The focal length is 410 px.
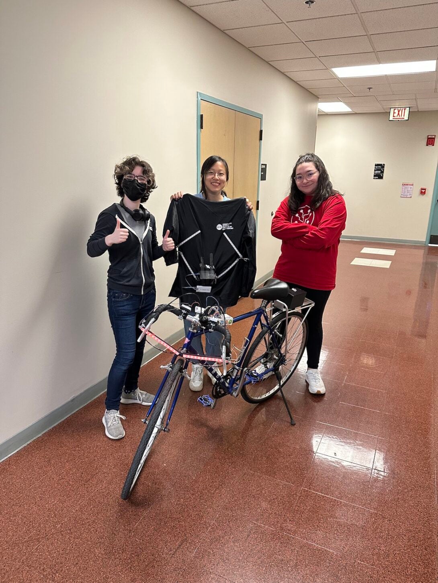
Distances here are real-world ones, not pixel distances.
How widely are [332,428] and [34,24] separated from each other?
8.94ft

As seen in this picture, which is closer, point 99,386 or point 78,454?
point 78,454

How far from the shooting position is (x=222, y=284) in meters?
2.60

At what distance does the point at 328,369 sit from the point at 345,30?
304cm

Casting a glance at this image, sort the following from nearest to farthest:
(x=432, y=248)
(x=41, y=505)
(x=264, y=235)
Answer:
(x=41, y=505)
(x=264, y=235)
(x=432, y=248)

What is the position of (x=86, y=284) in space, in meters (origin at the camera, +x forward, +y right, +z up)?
(2.52, -0.82, 0.04)

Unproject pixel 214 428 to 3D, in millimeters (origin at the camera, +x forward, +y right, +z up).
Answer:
(2473, -28, -833)

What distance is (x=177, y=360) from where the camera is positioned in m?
1.95

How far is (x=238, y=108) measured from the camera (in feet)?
13.9

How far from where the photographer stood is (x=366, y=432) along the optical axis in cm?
248

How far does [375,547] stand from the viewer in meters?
1.71

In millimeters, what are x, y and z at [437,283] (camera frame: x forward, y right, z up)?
(5977, 3209, 118)

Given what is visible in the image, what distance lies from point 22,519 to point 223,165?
2.14 metres

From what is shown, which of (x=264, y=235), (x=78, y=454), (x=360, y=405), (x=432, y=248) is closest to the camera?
(x=78, y=454)

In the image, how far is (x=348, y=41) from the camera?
157 inches

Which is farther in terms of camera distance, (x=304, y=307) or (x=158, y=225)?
(x=158, y=225)

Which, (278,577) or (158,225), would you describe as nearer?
(278,577)

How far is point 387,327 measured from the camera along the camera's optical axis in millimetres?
4195

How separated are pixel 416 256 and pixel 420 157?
249 centimetres

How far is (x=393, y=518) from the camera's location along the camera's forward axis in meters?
1.86

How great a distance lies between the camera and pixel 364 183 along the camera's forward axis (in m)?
9.50

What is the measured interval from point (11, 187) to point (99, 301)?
2.99 ft

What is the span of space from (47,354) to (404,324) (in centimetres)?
352
